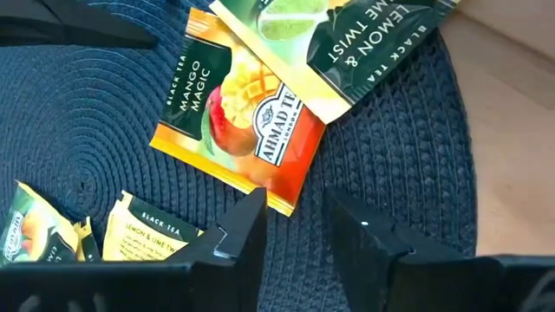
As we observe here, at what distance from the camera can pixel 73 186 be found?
6.20 inches

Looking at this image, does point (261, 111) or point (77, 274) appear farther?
point (261, 111)

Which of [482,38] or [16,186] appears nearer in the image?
[482,38]

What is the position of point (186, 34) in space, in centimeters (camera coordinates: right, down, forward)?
(-4.0, -5.4, 12.5)

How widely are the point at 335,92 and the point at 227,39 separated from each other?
0.169 feet

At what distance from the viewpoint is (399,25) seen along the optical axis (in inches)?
3.61

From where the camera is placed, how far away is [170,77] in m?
0.130

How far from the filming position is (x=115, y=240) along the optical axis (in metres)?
0.145

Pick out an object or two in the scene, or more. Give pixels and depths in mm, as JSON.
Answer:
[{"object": "orange-red mango packet", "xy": [238, 121], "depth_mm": 115}, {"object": "green lemon packet", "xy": [347, 43], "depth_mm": 97}]

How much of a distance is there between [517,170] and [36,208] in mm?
234

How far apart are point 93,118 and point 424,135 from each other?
0.158 meters

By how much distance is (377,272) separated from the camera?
6.8 cm

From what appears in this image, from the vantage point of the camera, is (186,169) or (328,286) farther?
(186,169)

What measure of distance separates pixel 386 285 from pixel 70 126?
0.175 m

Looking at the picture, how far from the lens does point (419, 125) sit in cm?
9.3

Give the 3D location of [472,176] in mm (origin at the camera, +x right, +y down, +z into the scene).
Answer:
(63, 7, 89)

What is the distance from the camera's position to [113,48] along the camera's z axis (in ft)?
0.471

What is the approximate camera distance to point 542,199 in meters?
0.084
